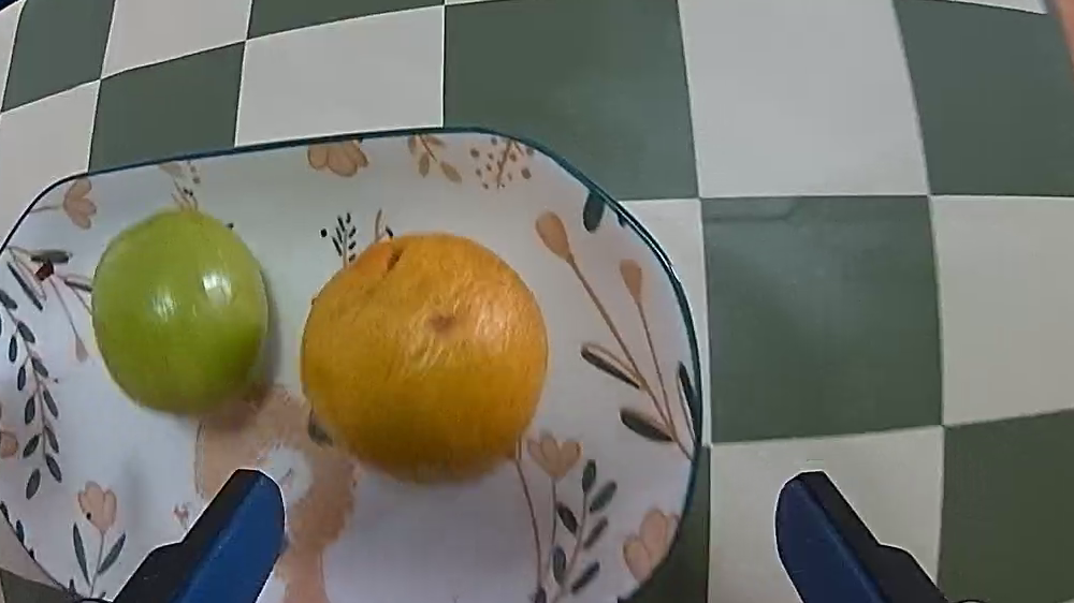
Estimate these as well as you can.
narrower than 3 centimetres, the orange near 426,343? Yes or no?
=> No.
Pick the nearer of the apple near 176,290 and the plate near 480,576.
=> The apple.
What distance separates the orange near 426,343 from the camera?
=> 14.3 centimetres.
